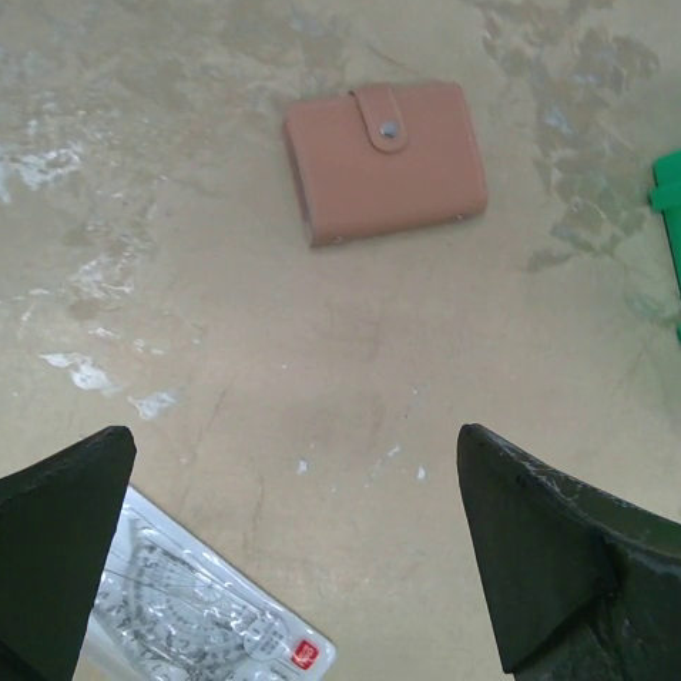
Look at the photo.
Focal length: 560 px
gripper opening for the holder:
107 mm.
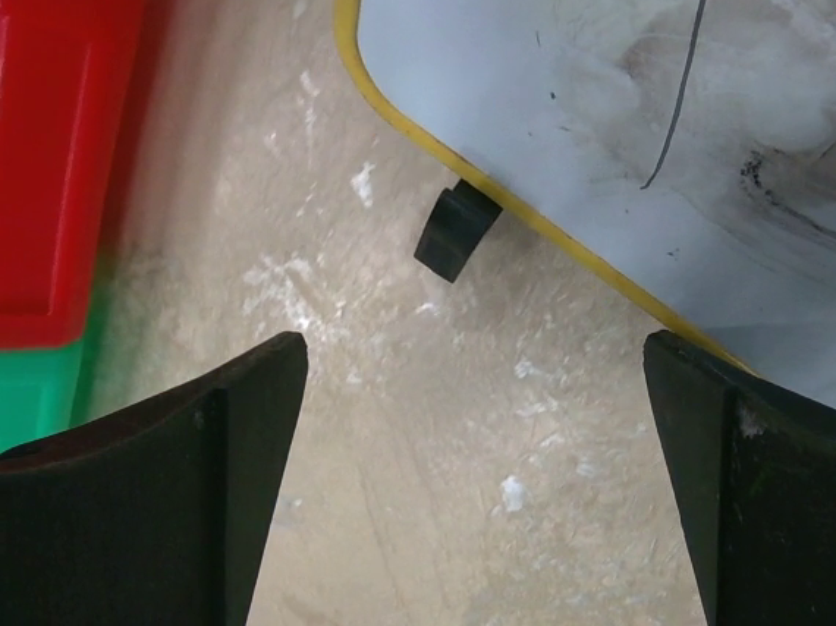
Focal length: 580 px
gripper opening for the small black block:
15 mm.
